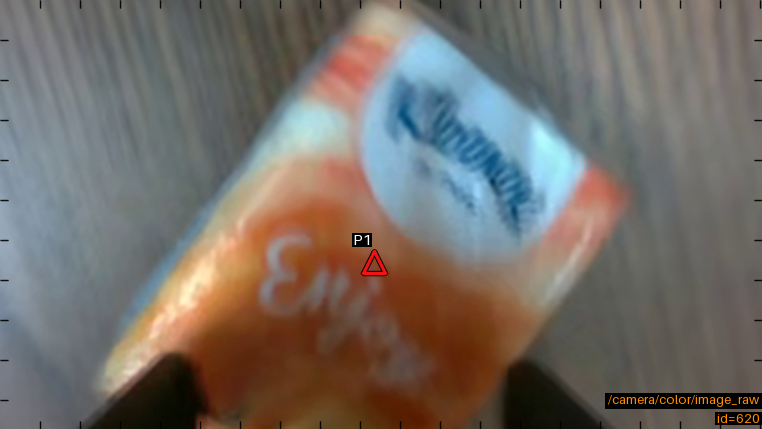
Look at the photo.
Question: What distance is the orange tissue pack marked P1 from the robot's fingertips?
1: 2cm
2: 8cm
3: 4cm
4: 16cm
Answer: 1

